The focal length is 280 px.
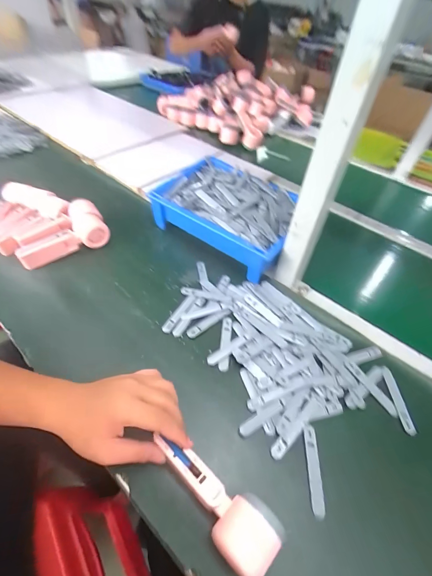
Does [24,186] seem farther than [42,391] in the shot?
Yes

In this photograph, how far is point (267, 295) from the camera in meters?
0.526

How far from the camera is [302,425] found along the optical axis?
1.233 ft

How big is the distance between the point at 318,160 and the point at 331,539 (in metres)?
0.471

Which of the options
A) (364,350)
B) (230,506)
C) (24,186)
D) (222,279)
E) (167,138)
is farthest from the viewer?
(167,138)

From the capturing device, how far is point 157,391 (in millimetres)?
331

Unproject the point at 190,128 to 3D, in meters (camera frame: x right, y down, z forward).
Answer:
(-0.100, -0.625, 1.091)

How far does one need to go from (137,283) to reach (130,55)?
1943 millimetres

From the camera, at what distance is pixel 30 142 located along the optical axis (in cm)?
86.8

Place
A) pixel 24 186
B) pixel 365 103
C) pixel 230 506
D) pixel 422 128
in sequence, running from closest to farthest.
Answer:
pixel 230 506, pixel 365 103, pixel 24 186, pixel 422 128

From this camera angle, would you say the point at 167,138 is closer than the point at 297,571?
No

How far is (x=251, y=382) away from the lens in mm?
414

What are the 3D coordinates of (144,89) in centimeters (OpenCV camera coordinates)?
(-38.3, -105.8, 148.3)

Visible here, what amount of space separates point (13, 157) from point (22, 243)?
0.517 meters

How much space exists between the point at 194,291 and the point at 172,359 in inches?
5.44

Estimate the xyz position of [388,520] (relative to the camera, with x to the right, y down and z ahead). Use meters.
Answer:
(0.202, 0.272, 0.326)

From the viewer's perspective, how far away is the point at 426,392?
0.414 meters

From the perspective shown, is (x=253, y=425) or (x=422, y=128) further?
(x=422, y=128)

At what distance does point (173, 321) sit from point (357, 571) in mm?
381

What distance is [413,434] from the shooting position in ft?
1.246

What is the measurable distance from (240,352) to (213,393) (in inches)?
2.96

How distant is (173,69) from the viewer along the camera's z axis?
1.565 m

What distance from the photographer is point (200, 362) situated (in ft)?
1.426
